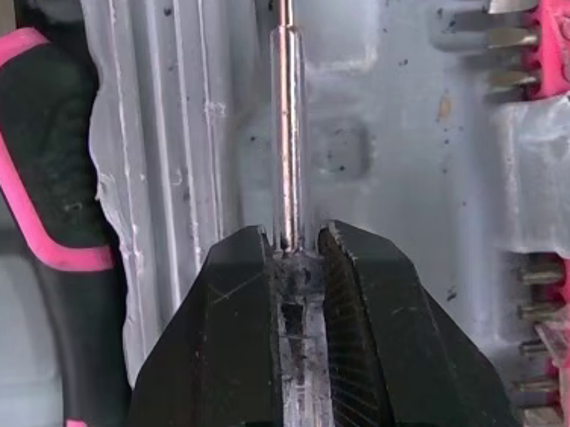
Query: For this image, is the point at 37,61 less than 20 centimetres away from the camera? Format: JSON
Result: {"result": true}
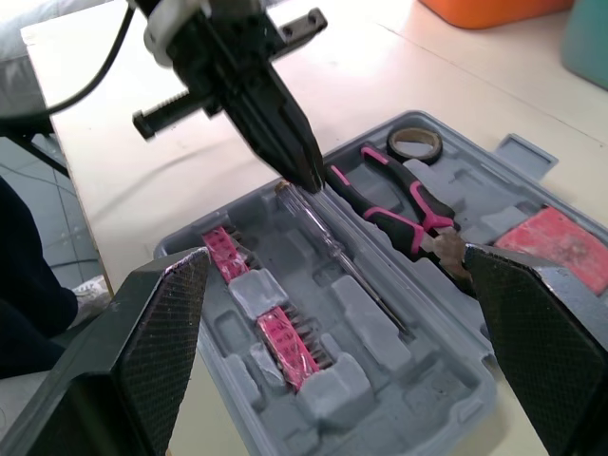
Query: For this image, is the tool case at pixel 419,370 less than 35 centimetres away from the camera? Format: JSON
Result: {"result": true}
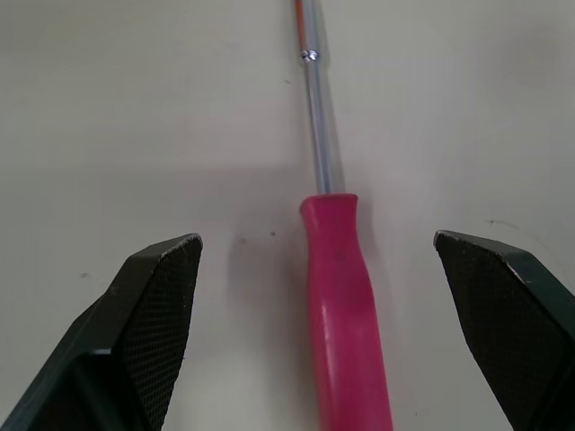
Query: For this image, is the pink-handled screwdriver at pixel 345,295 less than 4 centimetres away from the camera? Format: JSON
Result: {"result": false}
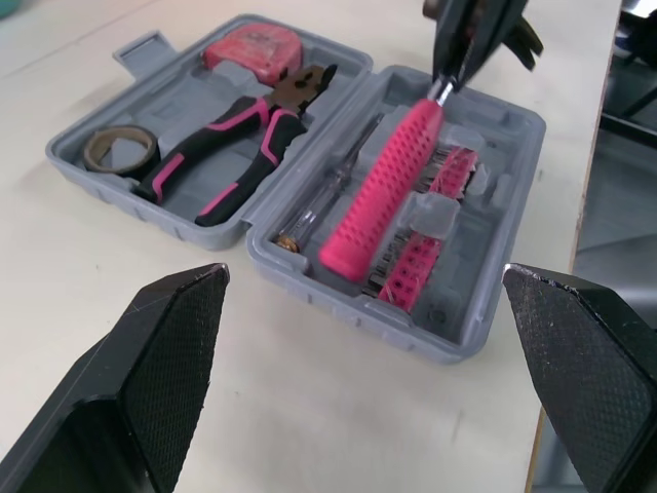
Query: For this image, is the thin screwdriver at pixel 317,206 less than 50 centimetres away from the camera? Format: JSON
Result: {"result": true}
